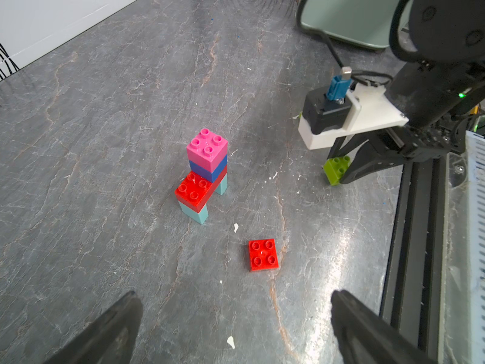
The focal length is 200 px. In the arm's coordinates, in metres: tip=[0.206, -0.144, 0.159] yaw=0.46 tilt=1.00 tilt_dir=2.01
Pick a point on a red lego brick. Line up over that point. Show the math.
Red lego brick: at (262, 248)
Spot straight below the gripper: (230, 305)
Gap right in the image: about 0.036 m
Gap up in the image: about 0.056 m
Image right, in the arm's axes = (cos(yaw), sin(yaw)) = (cos(0.46), sin(0.46)) = (0.896, 0.444)
Image up, in the arm's axes = (-sin(yaw), cos(yaw)) = (-0.444, 0.896)
Move = gap right * image right + gap up * image up = 0.036 * (0.896, 0.444) + 0.056 * (-0.444, 0.896) = (0.007, 0.066) m
Goal = tip + move = (0.206, -0.144) + (0.007, 0.066) = (0.213, -0.078) m
Length of the move = sqrt(0.007^2 + 0.066^2) = 0.066 m
Lined up already (within 0.02 m)? 0.066 >= 0.02, so no
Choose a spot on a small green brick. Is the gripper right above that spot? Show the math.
Small green brick: at (335, 167)
Spot straight below the gripper: (230, 305)
Gap right in the image: about 0.146 m
Gap up in the image: about 0.159 m
Image right, in the arm's axes = (cos(yaw), sin(yaw)) = (cos(0.46), sin(0.46)) = (0.896, 0.444)
Image up, in the arm's axes = (-sin(yaw), cos(yaw)) = (-0.444, 0.896)
Move = gap right * image right + gap up * image up = 0.146 * (0.896, 0.444) + 0.159 * (-0.444, 0.896) = (0.060, 0.207) m
Goal = tip + move = (0.206, -0.144) + (0.060, 0.207) = (0.266, 0.063) m
Length of the move = sqrt(0.060^2 + 0.207^2) = 0.216 m
Lined up (within 0.02 m)? 0.216 >= 0.02, so no
